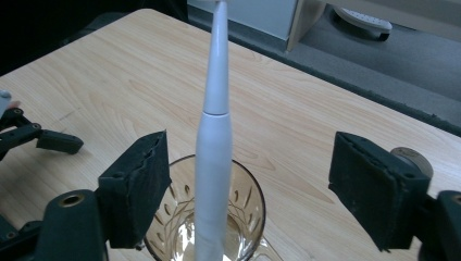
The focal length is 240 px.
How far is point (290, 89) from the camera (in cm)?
36.1
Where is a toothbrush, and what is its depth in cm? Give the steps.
Location: (213, 149)
Opposite edges: (199, 130), (231, 130)
Apparent size = 231 − 199 = 32 px
Real size ≈ 1.9 cm
Depth = focal length × real size ÷ apparent size = 240 × 1.9 ÷ 32 = 14.2 cm
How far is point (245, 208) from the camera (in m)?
0.177
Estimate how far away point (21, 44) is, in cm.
109.6
